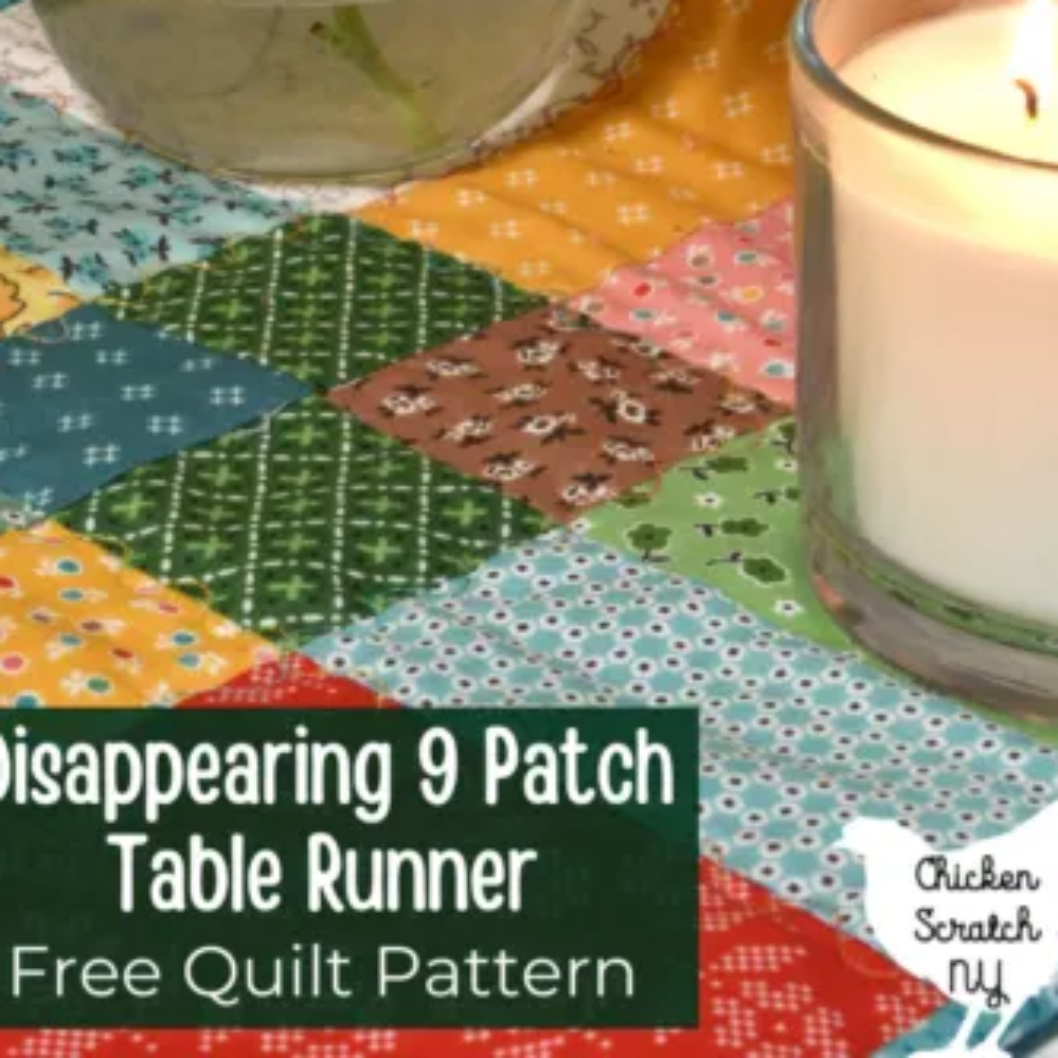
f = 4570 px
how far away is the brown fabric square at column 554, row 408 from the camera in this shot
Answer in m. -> 0.807 metres or so.
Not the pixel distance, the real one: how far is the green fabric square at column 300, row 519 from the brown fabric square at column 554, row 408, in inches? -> I'd say 2.3 inches.
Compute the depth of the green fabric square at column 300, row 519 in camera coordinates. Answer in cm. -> Its depth is about 77.1 centimetres.
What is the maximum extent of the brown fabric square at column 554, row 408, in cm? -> close to 7.9 centimetres
